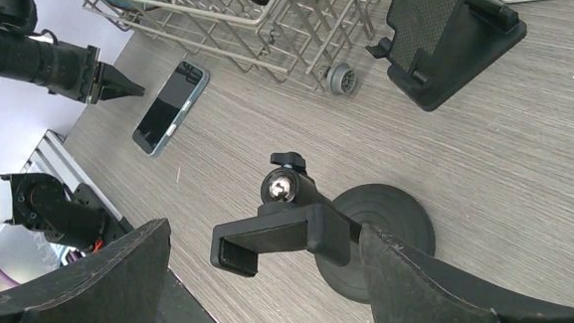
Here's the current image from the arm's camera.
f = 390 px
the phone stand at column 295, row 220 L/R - Right
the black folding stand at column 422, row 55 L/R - Right
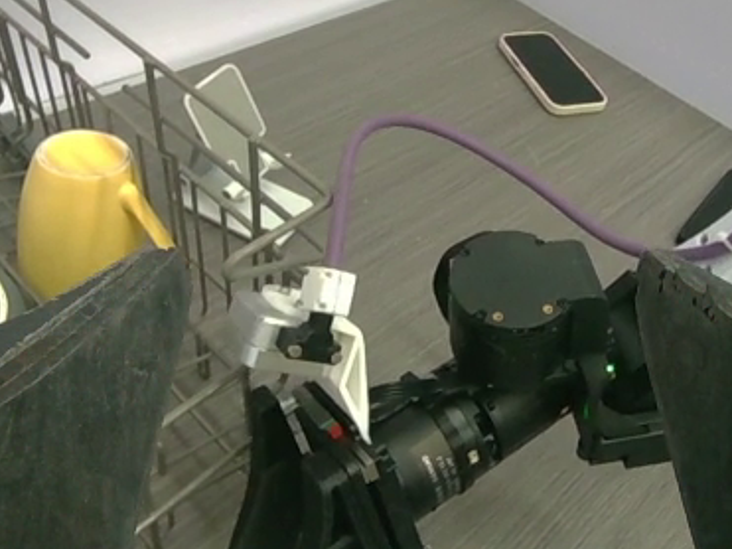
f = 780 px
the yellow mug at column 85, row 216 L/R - Left
